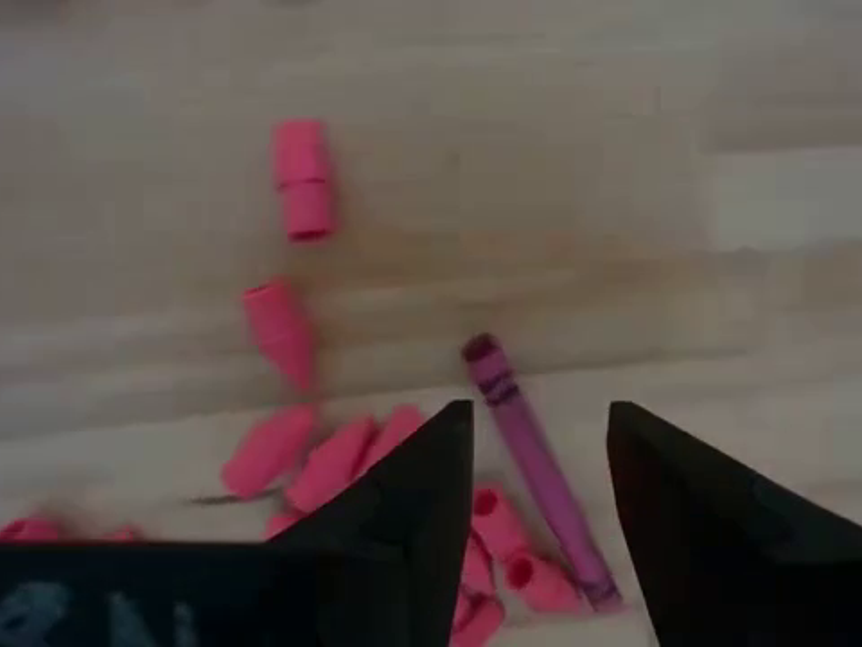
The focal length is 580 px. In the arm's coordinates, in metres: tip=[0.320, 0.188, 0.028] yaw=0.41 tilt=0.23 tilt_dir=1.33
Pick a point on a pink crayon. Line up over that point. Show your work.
Pink crayon: at (491, 369)
Going straight down, the gripper lands at: (519, 389)
Error right in the image ~ -0.007 m
Error up in the image ~ 0.005 m
Image right, in the arm's axes = (cos(yaw), sin(yaw)) = (cos(0.41), sin(0.41)) = (0.917, 0.399)
Image up, in the arm's axes = (-sin(yaw), cos(yaw)) = (-0.399, 0.917)
Move = error right * image right + error up * image up = -0.007 * (0.917, 0.399) + 0.005 * (-0.399, 0.917) = (-0.008, 0.002) m
Goal = tip + move = (0.320, 0.188) + (-0.008, 0.002) = (0.312, 0.190) m
Length of the move = sqrt((-0.008)**2 + 0.002**2) = 0.008 m
Already lined up (within 0.02 m)? 0.008 < 0.02, so yes
